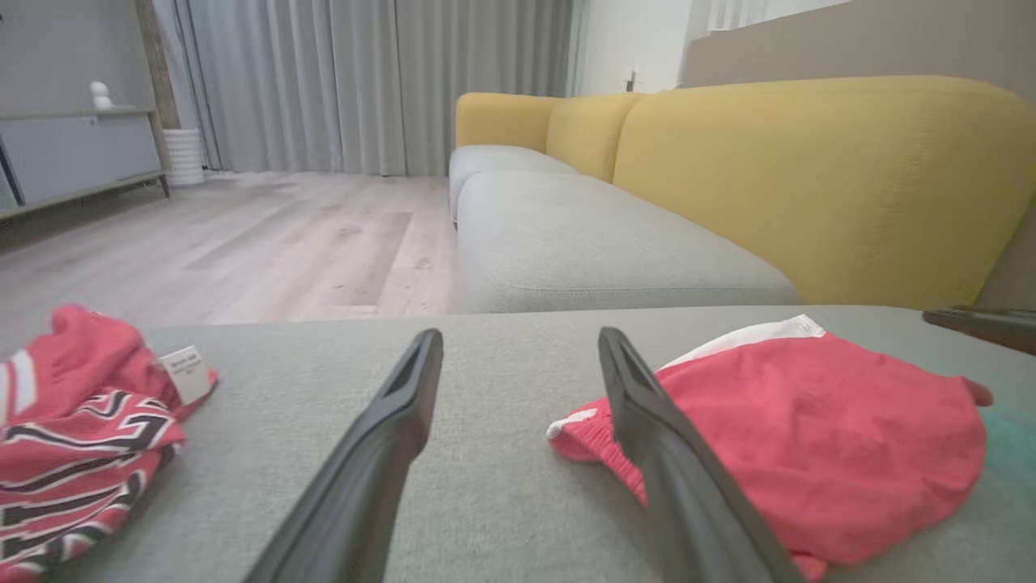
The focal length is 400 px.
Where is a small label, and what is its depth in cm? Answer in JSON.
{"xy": [184, 363], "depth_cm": 25.0}
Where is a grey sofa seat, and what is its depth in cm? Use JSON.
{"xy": [570, 245], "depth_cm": 67.1}
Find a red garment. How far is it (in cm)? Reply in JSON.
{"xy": [843, 431], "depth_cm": 21.6}
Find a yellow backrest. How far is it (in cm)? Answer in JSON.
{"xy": [861, 176], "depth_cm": 60.7}
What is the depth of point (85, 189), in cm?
170.7
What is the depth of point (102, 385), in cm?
21.0
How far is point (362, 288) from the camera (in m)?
1.33
